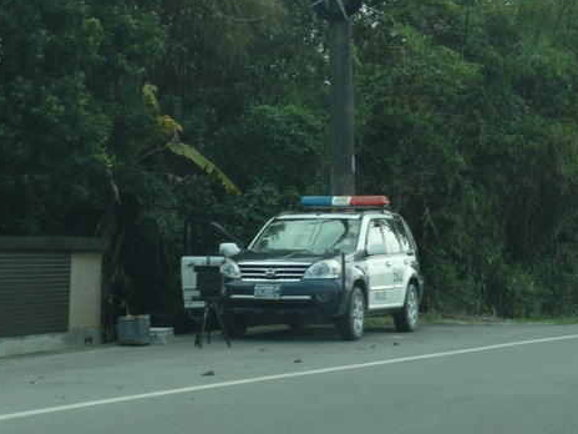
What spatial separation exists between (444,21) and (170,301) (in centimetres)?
930

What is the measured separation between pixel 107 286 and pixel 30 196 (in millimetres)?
4562

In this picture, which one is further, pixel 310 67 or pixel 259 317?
pixel 310 67

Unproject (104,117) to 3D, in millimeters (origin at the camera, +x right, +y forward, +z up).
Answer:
(-3079, 18732, 1648)

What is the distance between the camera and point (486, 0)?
28.5 meters

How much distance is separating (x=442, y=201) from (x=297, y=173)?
10.4 feet

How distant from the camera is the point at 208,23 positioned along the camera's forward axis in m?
23.7

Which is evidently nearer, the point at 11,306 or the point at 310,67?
the point at 11,306

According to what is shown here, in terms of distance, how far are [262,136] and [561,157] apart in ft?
24.2

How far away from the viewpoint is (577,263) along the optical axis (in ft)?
100

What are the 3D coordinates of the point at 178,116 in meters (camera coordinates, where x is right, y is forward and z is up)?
(-2.38, 24.35, 2.17)

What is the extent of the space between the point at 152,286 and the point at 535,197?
999 cm

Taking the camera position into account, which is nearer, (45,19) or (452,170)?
(45,19)

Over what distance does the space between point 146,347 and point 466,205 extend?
10.5m

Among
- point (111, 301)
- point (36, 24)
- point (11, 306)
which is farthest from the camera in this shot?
point (111, 301)

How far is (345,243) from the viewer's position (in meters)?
17.2

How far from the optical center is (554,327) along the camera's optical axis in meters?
21.1

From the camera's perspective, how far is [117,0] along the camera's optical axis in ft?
66.1

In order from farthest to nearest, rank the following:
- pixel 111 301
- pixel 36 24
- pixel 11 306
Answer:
1. pixel 111 301
2. pixel 36 24
3. pixel 11 306

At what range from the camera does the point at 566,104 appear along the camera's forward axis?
28097 millimetres

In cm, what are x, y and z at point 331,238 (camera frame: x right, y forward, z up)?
(66, 1731, -34)

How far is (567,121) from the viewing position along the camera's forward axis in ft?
91.4

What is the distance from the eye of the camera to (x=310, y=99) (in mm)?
25849
